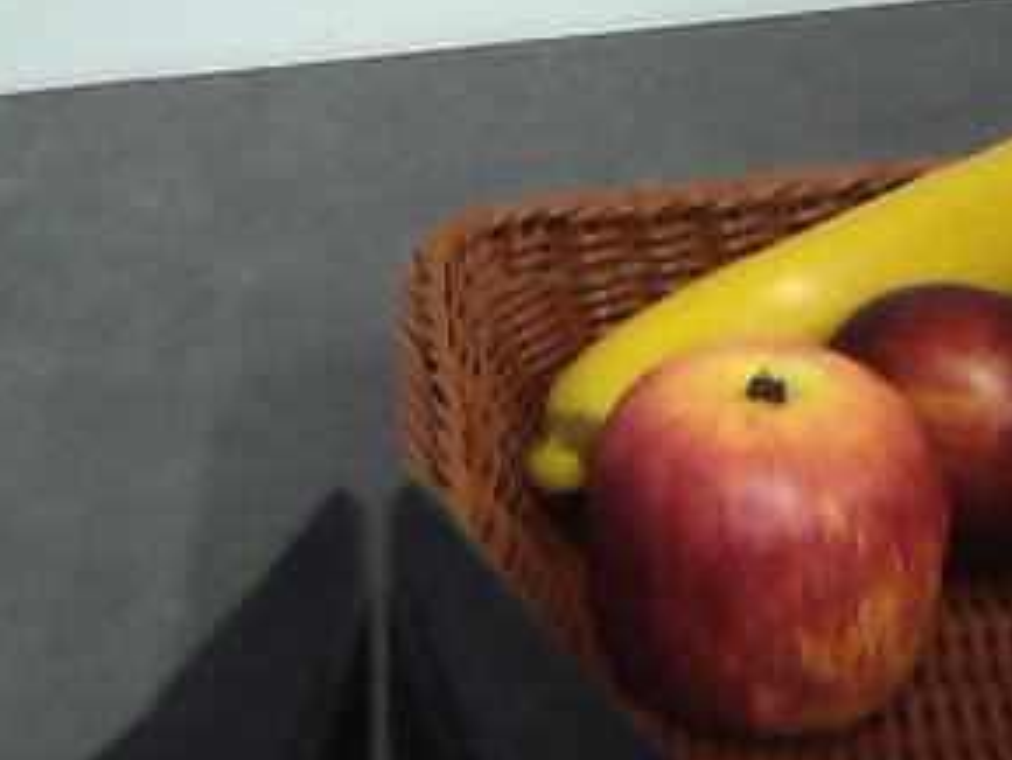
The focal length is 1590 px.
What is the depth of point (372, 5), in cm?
72.8
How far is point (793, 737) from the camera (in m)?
0.317
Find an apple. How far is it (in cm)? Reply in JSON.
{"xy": [761, 481], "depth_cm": 29.4}
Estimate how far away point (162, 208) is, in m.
0.609
